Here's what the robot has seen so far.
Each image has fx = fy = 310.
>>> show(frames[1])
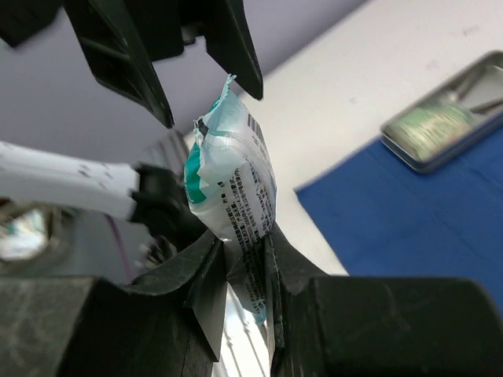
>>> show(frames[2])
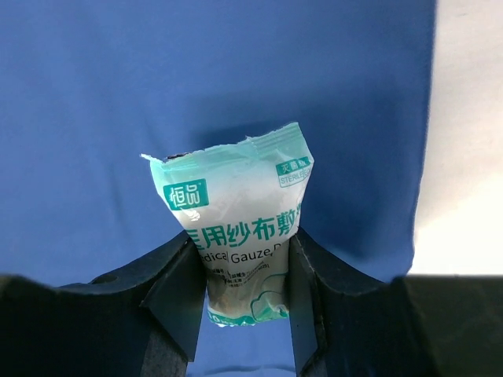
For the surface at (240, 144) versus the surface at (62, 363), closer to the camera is the surface at (62, 363).
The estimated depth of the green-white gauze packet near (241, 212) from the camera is 4.2 in.
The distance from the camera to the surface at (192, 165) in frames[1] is 3.9 in.
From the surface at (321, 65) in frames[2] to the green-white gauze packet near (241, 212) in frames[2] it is 2.5 in.
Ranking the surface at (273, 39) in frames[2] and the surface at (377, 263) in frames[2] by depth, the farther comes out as the surface at (377, 263) in frames[2].
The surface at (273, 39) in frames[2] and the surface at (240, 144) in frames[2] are 1.7 in apart.
